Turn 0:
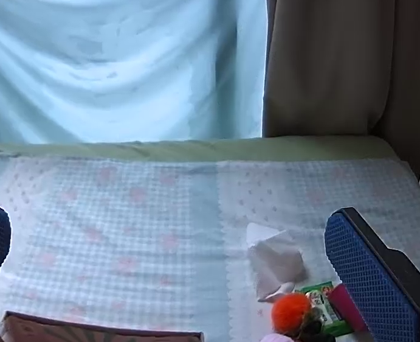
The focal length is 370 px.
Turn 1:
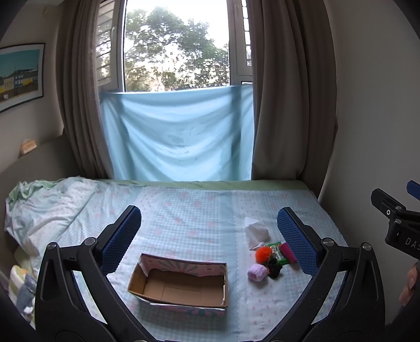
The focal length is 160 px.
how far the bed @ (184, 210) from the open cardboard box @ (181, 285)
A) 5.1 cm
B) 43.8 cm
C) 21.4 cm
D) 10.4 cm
B
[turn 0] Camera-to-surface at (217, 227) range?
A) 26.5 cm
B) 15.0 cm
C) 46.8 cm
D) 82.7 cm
D
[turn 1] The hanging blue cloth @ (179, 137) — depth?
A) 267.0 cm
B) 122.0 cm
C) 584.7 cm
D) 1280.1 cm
B
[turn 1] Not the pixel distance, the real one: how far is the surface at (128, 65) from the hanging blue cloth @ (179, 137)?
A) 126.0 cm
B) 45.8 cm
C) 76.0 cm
C
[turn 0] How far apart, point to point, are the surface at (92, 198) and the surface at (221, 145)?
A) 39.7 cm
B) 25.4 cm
A
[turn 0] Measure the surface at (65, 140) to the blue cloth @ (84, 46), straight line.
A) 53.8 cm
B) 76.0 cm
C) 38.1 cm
C
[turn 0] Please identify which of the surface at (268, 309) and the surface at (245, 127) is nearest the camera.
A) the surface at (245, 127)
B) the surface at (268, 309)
B
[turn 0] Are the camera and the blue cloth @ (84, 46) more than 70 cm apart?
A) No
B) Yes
B
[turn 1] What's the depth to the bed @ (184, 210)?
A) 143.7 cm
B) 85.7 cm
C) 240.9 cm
B
